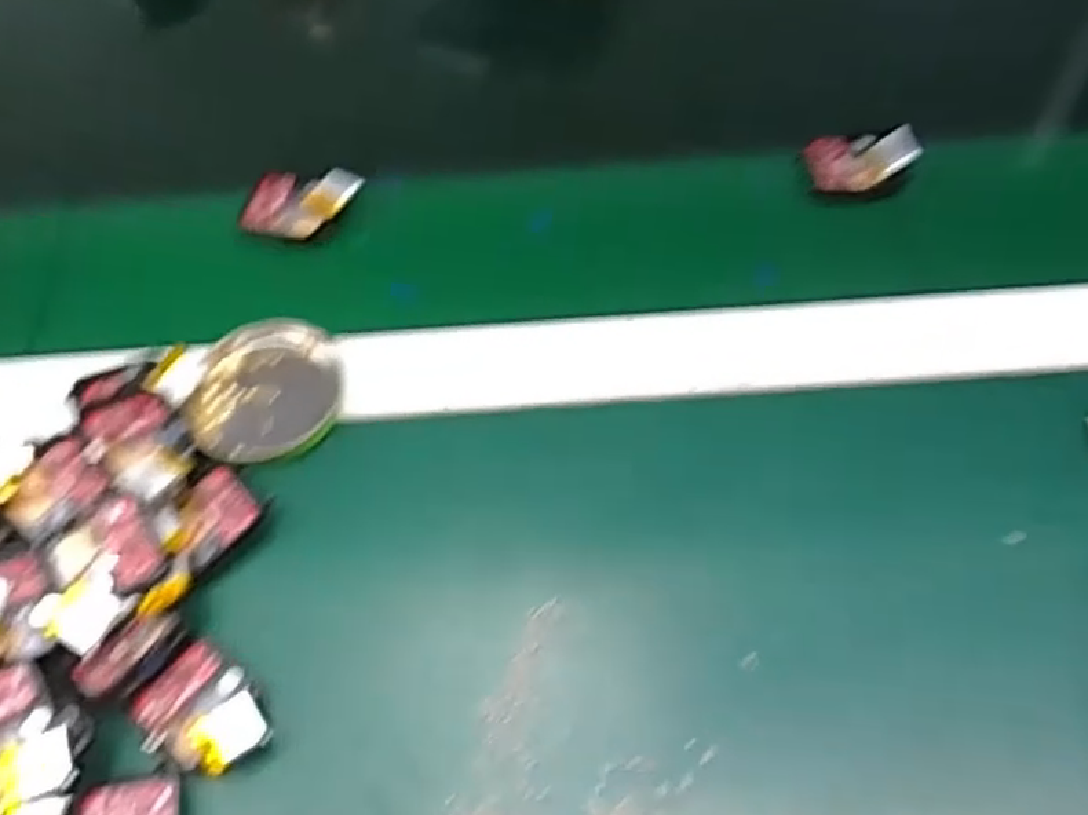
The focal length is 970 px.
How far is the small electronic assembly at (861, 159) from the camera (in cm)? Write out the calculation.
Edge pixels: (804, 168), (923, 149)
Real size: about 5.8 cm
Size in pixels = sqrt((923 - 804)^2 + (168 - 149)^2) = 121 px
Depth = focal length * real size / size in pixels = 970 * 5.8 / 121 = 46.5 cm
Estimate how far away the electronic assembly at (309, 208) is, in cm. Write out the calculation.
Edge pixels: (242, 208), (353, 200)
Real size: about 5.4 cm
Size in pixels = sqrt((353 - 242)^2 + (208 - 200)^2) = 111 px
Depth = focal length * real size / size in pixels = 970 * 5.4 / 111 = 47.2 cm
